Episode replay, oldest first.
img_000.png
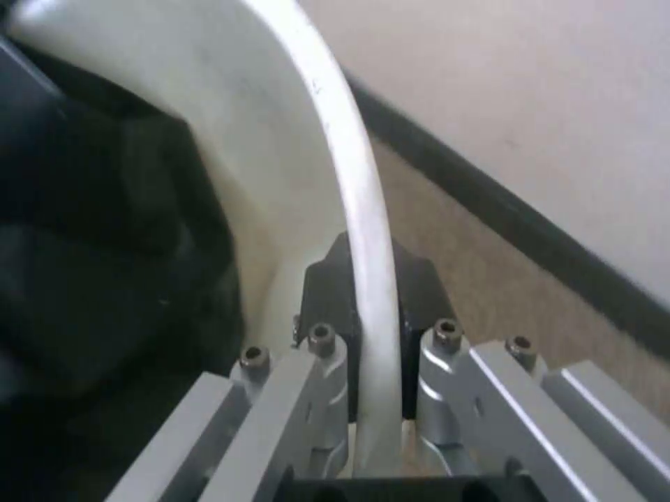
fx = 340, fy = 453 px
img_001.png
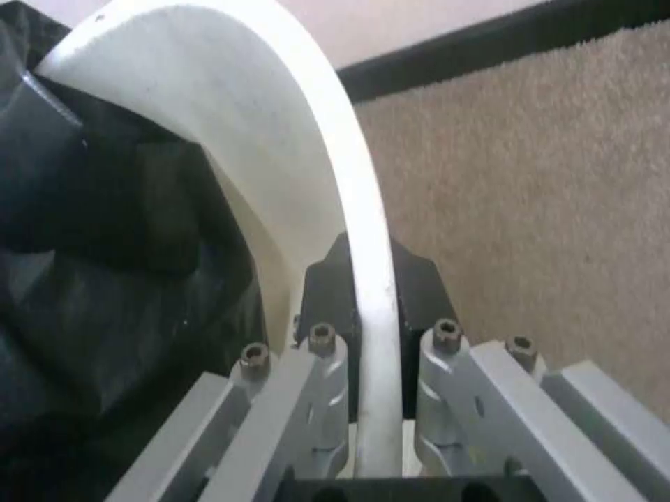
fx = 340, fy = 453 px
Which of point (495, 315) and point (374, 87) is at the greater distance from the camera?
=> Point (374, 87).
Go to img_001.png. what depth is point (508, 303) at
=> Approx. 36.1 cm.
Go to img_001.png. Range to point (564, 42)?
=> Approx. 39.8 cm.
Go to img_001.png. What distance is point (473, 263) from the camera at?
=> Approx. 38.3 cm.
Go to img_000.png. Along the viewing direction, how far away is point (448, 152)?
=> Approx. 34.8 cm.
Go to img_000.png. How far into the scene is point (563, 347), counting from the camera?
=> Approx. 33.0 cm.
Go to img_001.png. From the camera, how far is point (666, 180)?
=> Approx. 33.6 cm.
